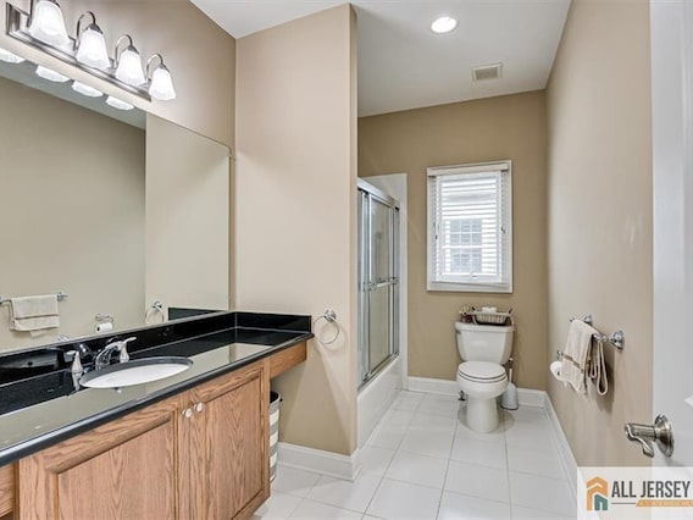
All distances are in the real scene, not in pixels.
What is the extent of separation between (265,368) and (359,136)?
270cm

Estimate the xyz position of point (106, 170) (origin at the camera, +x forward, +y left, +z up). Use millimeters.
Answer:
(1703, 1135, 424)

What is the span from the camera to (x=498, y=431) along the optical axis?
2.67m

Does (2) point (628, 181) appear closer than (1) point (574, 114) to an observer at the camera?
Yes

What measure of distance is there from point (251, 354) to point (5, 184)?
1148 mm

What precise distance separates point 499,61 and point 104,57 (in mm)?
2527

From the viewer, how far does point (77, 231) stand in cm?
158

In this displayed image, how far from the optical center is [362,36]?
2.41 meters

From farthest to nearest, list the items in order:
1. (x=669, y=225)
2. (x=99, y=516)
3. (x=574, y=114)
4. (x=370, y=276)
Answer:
(x=370, y=276) → (x=574, y=114) → (x=99, y=516) → (x=669, y=225)

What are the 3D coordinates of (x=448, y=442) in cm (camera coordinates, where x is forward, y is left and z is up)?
(252, -70, -126)

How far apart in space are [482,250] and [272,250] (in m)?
1.98

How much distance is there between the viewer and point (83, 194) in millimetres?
1601

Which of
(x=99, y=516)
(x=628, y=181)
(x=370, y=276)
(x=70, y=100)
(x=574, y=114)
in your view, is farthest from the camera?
(x=370, y=276)

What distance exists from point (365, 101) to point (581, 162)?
2.04 meters

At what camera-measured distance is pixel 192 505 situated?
134cm

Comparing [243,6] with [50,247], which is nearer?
[50,247]

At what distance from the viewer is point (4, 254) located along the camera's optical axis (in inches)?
52.4

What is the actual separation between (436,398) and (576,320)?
1.80 m

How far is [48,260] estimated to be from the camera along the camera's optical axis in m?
1.47

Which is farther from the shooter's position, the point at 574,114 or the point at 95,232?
the point at 574,114

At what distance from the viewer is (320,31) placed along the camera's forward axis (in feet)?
7.12

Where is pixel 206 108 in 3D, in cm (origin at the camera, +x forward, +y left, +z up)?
(221, 86, 93)

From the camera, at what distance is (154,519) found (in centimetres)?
121
